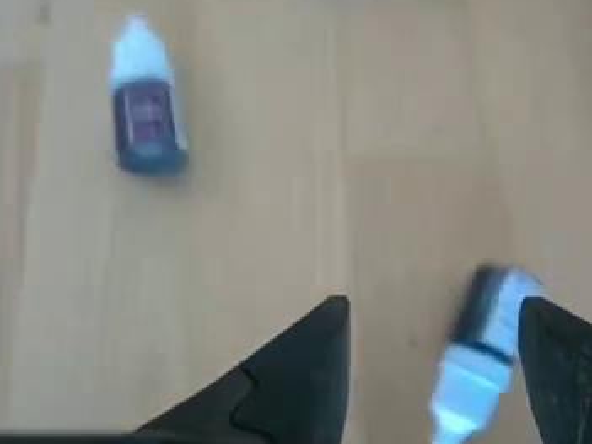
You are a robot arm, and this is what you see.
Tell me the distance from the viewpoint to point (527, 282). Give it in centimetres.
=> 14.2 centimetres.
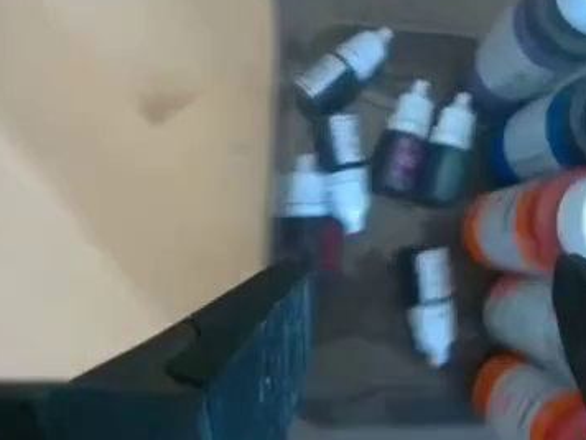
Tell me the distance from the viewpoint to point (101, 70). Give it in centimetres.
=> 24.2 centimetres.
